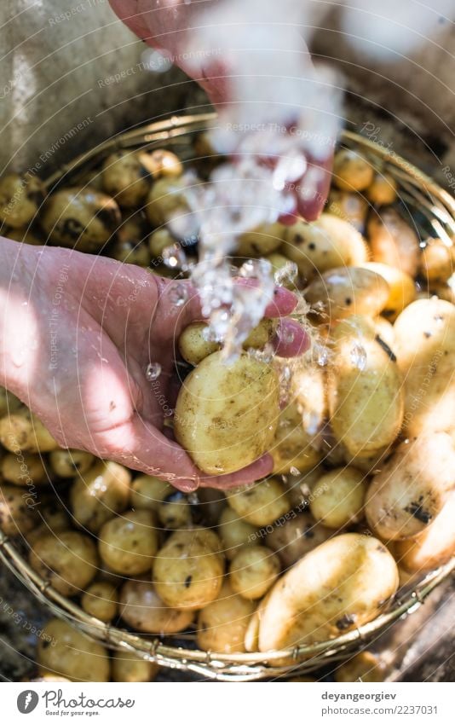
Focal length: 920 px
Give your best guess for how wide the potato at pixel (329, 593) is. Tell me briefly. Looks like 2.1 in.
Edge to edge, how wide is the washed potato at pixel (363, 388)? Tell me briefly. Maybe 1.8 in.
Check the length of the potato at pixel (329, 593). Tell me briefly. Roughly 3.7 in at its longest.
